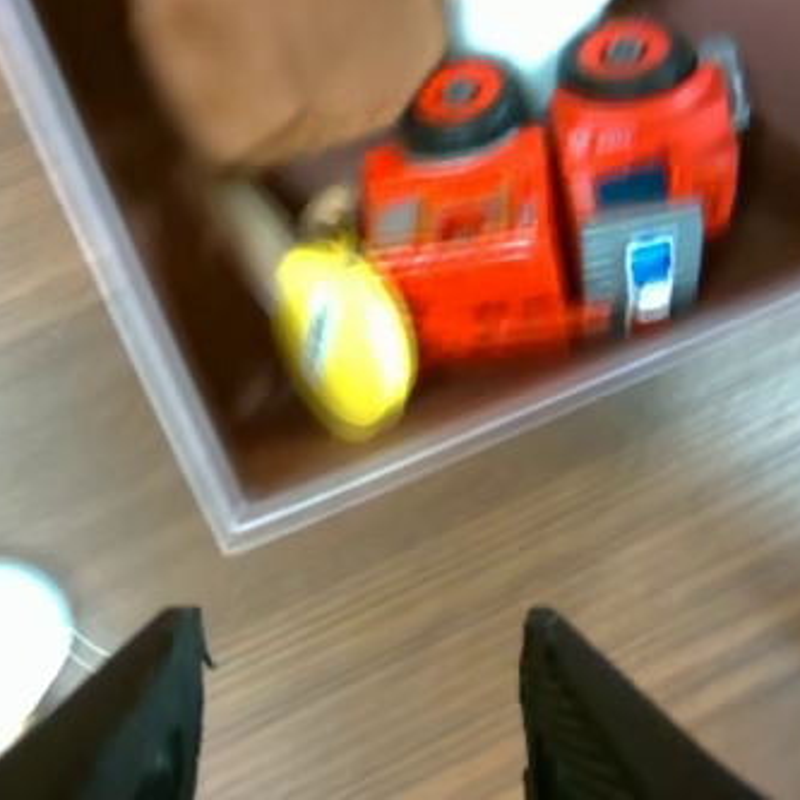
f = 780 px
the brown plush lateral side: Left.
